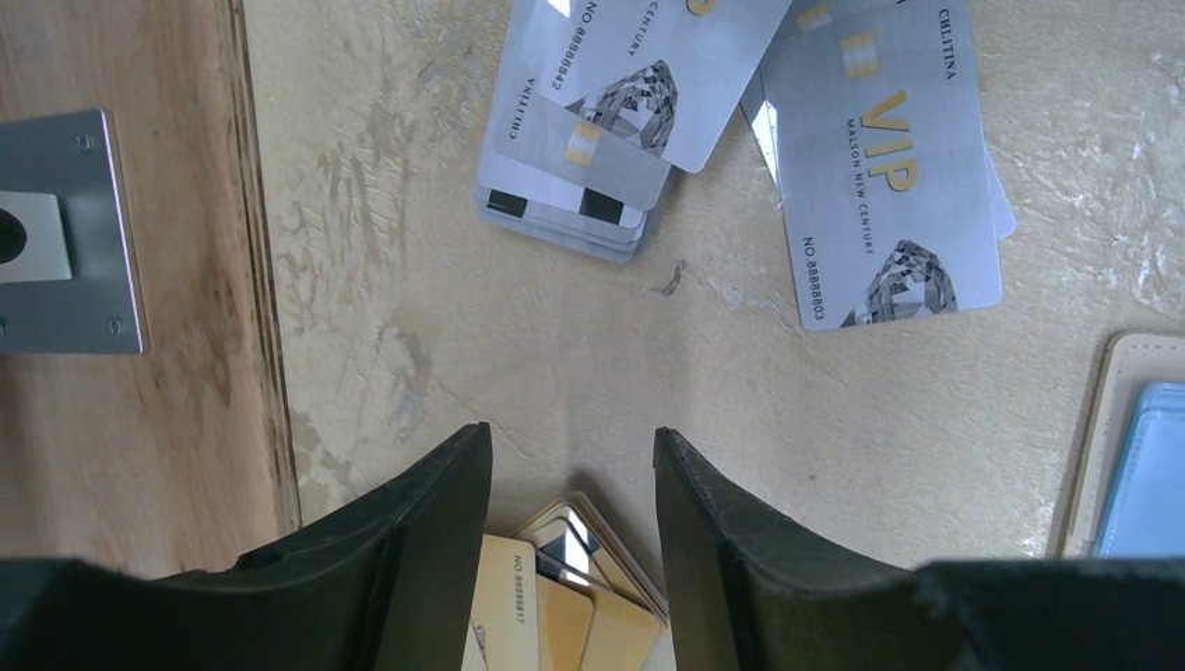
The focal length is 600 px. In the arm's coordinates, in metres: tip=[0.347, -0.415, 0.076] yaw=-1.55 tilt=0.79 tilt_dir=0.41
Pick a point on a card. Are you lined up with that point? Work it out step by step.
Card: pixel (890, 234)
Where the gripper would land, going straight down: (638, 392)
Gap right in the image ~ 0.074 m
Gap up in the image ~ 0.052 m
Image right, in the arm's axes = (cos(yaw), sin(yaw)) = (cos(-1.55), sin(-1.55)) = (0.021, -1.000)
Image up, in the arm's axes = (-sin(yaw), cos(yaw)) = (1.000, 0.021)
Move = gap right * image right + gap up * image up = 0.074 * (0.021, -1.000) + 0.052 * (1.000, 0.021) = (0.054, -0.073) m
Target = tip + move = (0.347, -0.415) + (0.054, -0.073) = (0.401, -0.488) m
Length of the move = sqrt(0.054**2 + (-0.073)**2) = 0.091 m
Lined up (within 0.02 m)? 0.091 >= 0.02, so no
